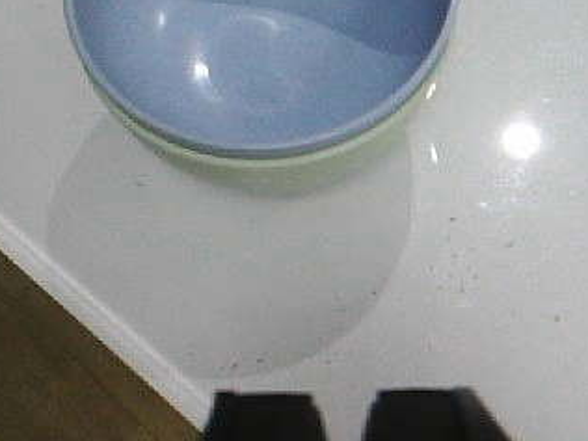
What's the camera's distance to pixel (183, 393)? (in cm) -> 32.1 cm
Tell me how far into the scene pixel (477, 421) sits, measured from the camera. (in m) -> 0.105 m
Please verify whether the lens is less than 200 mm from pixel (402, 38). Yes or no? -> no
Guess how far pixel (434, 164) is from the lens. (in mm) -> 355 mm
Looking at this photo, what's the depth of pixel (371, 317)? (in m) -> 0.328 m
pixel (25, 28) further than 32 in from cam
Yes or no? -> no
